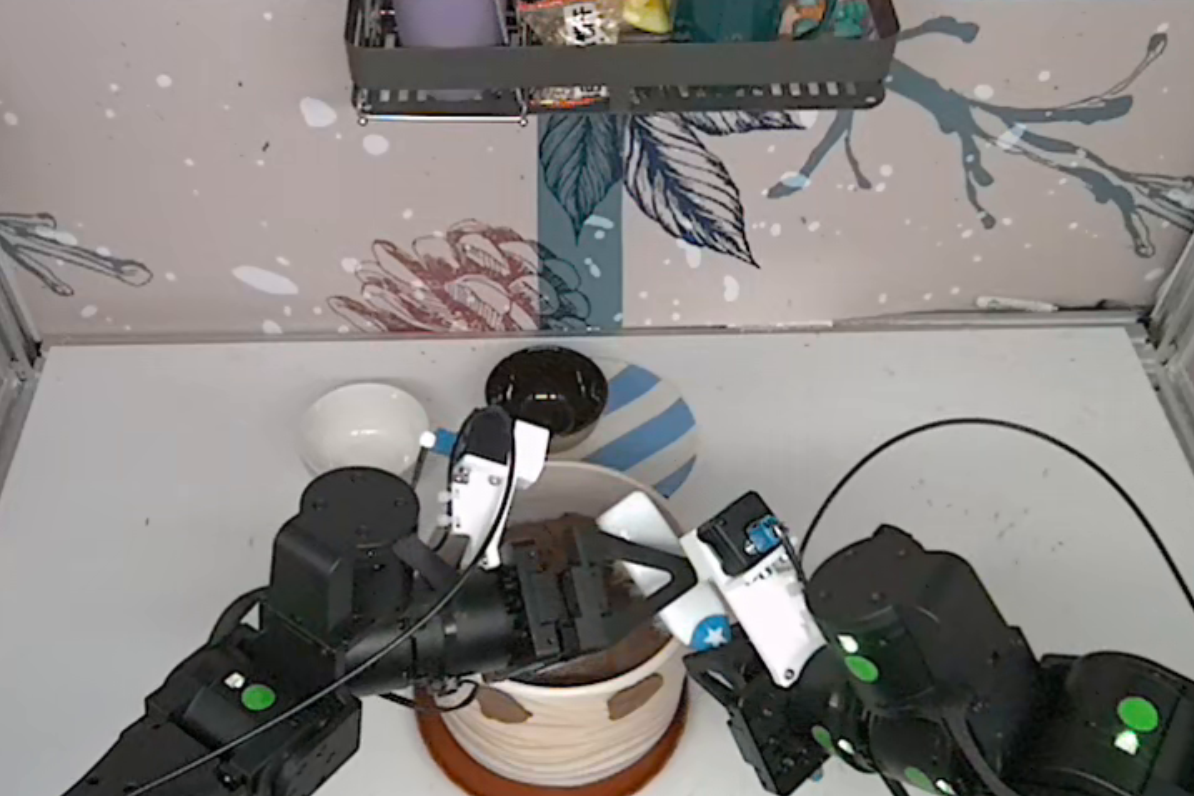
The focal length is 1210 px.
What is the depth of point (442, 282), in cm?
123.9
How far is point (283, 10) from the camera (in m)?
1.03
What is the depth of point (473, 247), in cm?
121.7
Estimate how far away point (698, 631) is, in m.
0.69
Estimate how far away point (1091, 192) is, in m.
1.20
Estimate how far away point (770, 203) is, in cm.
120.2
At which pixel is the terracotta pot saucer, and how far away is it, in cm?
(498, 793), 90.1 cm
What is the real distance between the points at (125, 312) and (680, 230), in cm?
57.8
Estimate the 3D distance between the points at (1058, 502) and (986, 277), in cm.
27.3
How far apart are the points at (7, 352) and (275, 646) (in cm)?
80.2
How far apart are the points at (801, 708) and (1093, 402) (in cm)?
73.4
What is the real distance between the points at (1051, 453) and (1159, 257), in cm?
78.1
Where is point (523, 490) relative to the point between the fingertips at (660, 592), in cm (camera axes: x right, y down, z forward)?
-7.8, -5.8, -0.2
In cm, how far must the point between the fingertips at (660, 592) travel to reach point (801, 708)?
11.9
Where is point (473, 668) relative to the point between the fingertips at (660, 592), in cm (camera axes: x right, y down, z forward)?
-10.4, 3.2, -6.1
